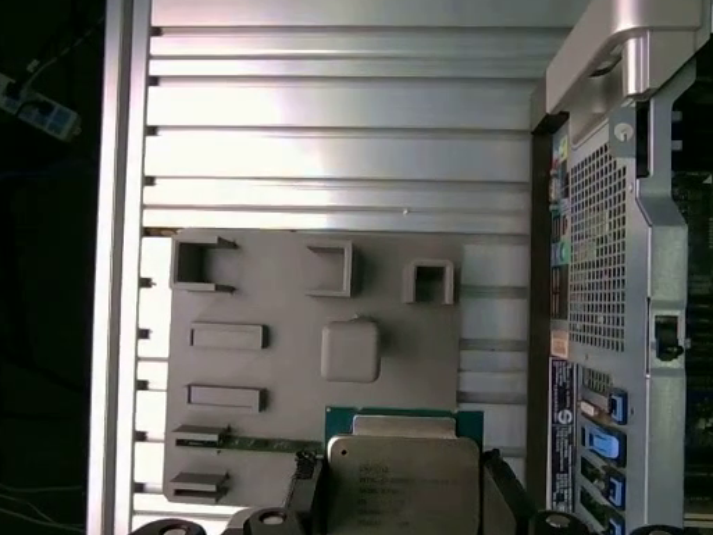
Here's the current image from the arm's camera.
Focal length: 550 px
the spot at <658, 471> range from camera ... 23.2 cm.
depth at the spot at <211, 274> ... 42.3 cm.
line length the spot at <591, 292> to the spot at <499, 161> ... 14.2 cm.
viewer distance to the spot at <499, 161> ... 41.5 cm.
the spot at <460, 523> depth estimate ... 14.8 cm.
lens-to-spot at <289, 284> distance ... 41.6 cm.
